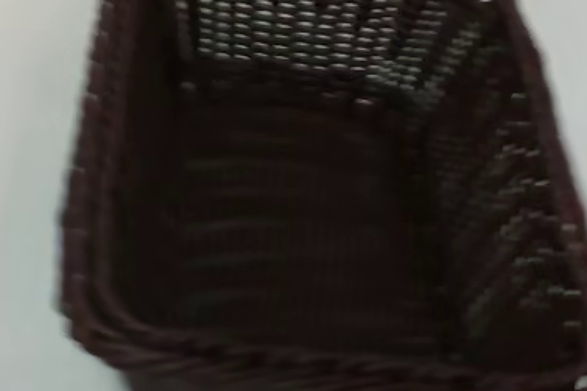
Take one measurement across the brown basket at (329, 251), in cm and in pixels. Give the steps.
Actual span ≈ 20.4 cm
Opposite edges: (67, 204), (578, 204)
Span in the image = 578 − 67 = 511 px
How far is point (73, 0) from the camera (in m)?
0.547
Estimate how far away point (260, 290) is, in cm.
43.6
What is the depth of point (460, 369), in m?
0.313
